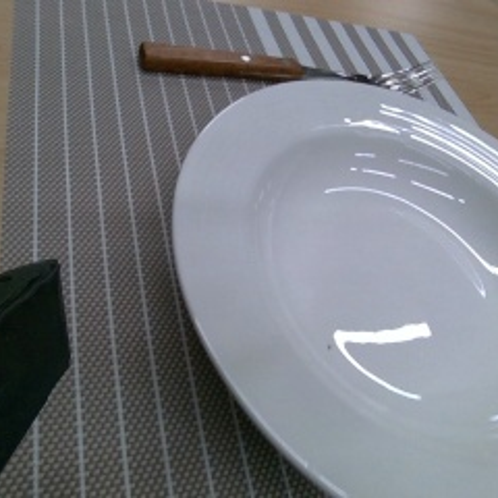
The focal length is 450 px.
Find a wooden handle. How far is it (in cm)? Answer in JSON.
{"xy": [164, 57], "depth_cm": 24.9}
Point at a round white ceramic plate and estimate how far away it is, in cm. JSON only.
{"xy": [364, 216], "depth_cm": 22.0}
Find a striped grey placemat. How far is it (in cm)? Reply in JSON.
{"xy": [144, 432], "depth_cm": 14.7}
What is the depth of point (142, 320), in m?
0.17
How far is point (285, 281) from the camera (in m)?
0.19
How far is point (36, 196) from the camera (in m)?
0.19
